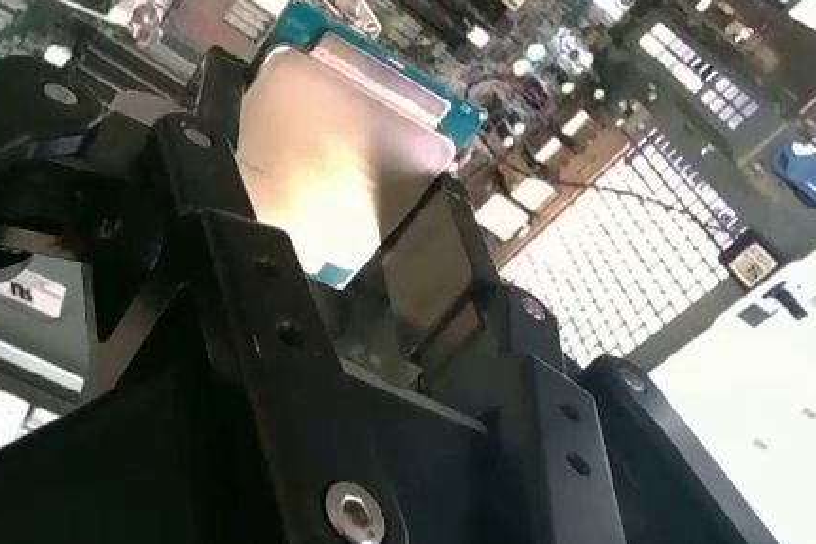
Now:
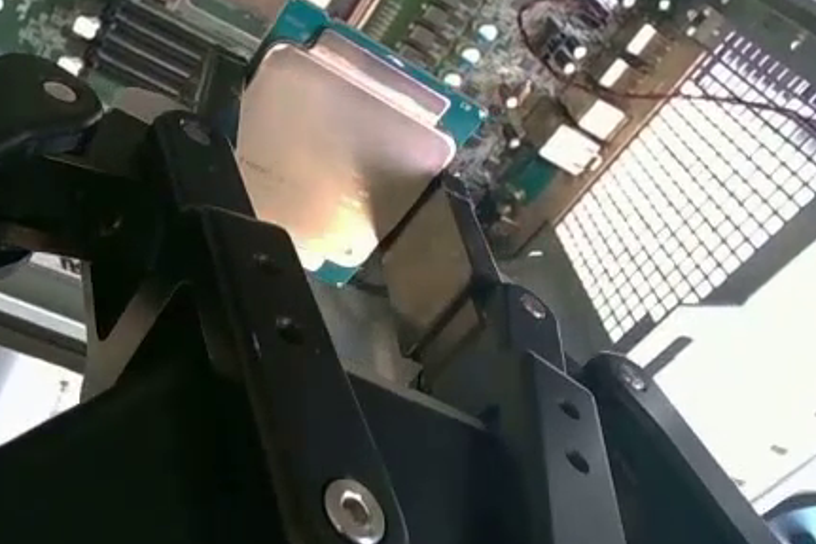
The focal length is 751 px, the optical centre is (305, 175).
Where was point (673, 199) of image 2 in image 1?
[586, 277]
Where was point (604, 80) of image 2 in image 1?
[539, 155]
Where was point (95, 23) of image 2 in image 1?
[66, 53]
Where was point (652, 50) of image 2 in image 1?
[584, 133]
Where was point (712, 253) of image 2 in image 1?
[614, 332]
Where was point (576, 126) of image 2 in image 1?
[509, 196]
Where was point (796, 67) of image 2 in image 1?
[703, 172]
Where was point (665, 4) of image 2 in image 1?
[600, 94]
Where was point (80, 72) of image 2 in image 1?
hidden
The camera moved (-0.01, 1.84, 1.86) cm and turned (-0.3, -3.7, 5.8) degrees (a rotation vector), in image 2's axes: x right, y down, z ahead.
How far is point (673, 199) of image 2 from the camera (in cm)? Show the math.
Same point in image 1: (586, 277)
Lens distortion: small
Without the rotation = (586, 277) rotated by (0.3, 3.7, -5.8) degrees = (651, 244)
Parallax in y = 244 - 199 = 45 px
Pixels from centre = 244 - 175 = 69 px
Depth = (focal length * move down - pixels from centre * move ahead) / parallax = (751 * 1.84 - 69 * 1.86) / 45 = (1381.84 - 128.34) / 45 = 1253.5 / 45 = 27.9 cm
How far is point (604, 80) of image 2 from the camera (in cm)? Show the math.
Same point in image 1: (539, 155)
Lens distortion: small
Without the rotation = (539, 155) rotated by (0.3, 3.7, -5.8) degrees = (590, 124)
Parallax in y = 124 - 80 = 44 px
Pixels from centre = 124 - 175 = -51 px
Depth = (focal length * move down - pixels from centre * move ahead) / parallax = (751 * 1.84 - (-51) * 1.86) / 44 = (1381.84 - (-94.86)) / 44 = 1476.7 / 44 = 33.6 cm
